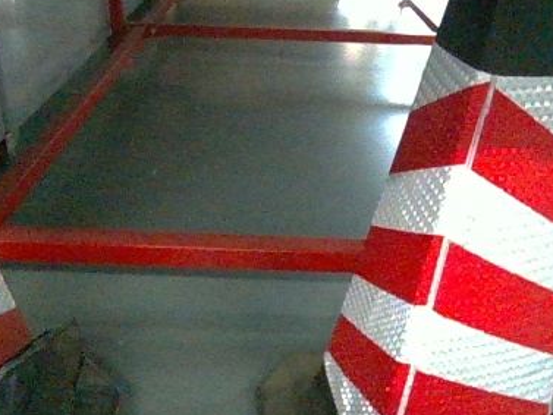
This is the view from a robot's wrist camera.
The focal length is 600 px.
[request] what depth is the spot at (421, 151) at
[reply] 52.2cm
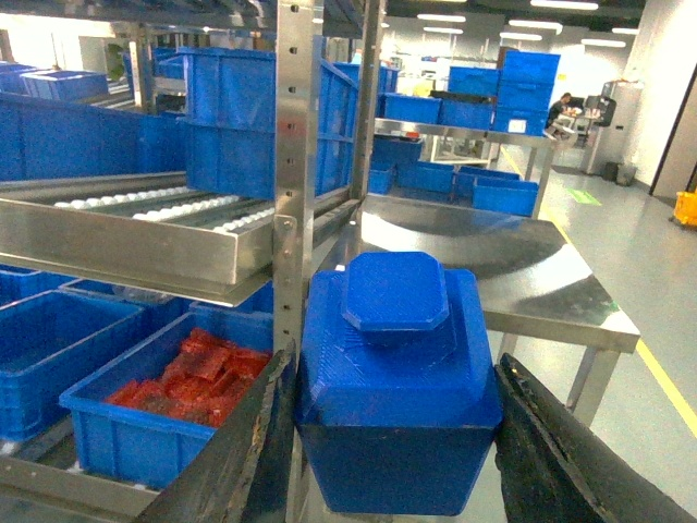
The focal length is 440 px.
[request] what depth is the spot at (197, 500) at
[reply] 6.1cm
